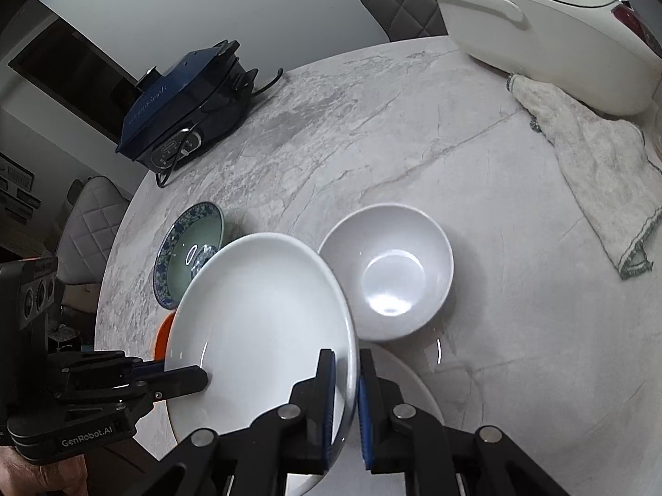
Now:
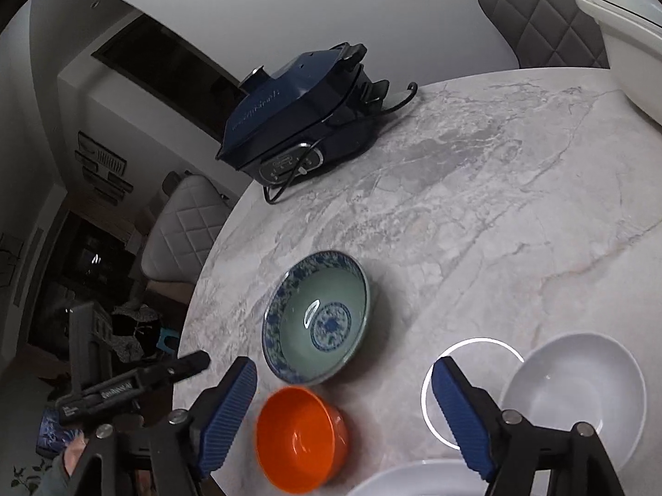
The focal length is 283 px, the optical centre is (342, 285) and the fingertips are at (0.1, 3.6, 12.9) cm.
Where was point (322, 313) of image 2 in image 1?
[197, 254]
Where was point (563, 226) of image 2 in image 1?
[382, 152]
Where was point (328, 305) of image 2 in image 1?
[201, 247]
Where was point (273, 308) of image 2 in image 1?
[160, 259]
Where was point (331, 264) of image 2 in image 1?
[201, 214]
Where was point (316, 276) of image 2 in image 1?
[192, 227]
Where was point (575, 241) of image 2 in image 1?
[391, 160]
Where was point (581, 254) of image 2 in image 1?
[396, 168]
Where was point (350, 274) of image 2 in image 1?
[213, 217]
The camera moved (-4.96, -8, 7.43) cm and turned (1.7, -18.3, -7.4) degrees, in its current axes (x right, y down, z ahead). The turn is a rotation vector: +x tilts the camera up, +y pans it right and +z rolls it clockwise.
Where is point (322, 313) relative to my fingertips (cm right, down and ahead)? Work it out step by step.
In image 1: (197, 254)
Lens distortion: too large to triangulate
Depth ≈ 33.7 cm
Right of the camera = (x - centre x) * depth / focal length = (322 - 342) * 33.7 / 283 = -2.4 cm
Down from the camera = (y - centre y) * depth / focal length = (313 - 285) * 33.7 / 283 = 3.3 cm
From the fingertips = (right, down, depth) - fingertips = (-2.4, 3.3, 33.7) - (0.1, 3.6, 12.9) = (-2.5, -0.3, 20.8) cm
Would the fingertips close on that exact spot? no
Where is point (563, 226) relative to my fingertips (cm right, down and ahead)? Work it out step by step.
In image 1: (382, 152)
Lens distortion: too large to triangulate
Depth ≈ 20.4 cm
Right of the camera ≈ 21.1 cm
Down from the camera ≈ -5.7 cm
From the fingertips = (right, down, depth) - fingertips = (21.1, -5.7, 20.4) - (0.1, 3.6, 12.9) = (21.0, -9.3, 7.5) cm
Would the fingertips close on that exact spot? no
